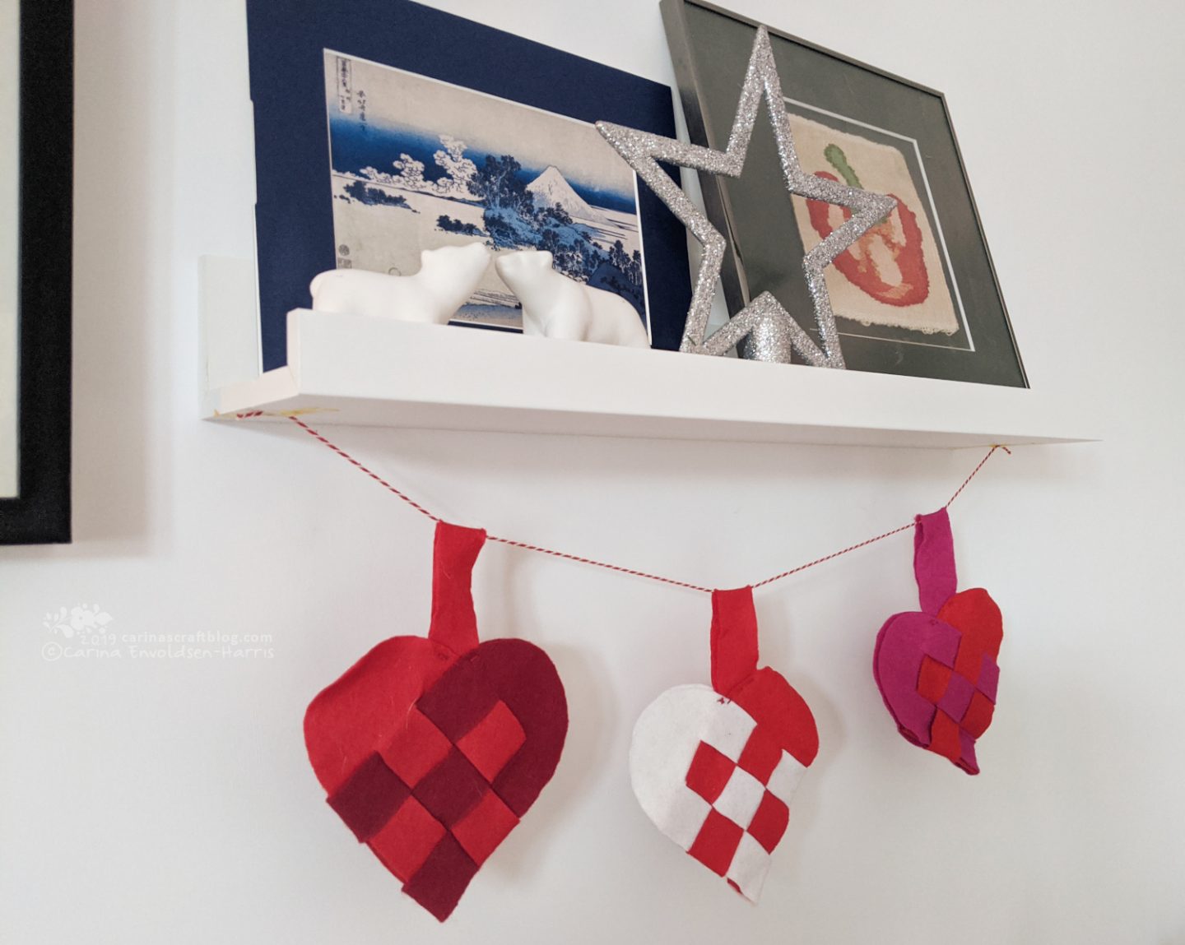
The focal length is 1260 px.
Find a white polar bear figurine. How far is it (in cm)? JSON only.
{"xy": [406, 290], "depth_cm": 68.3}
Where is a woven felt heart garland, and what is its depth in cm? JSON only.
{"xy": [439, 739], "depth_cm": 74.5}
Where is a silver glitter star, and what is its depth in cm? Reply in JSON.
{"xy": [731, 164], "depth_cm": 82.2}
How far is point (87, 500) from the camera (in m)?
0.689
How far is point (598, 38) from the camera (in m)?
0.899
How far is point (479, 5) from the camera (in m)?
0.843
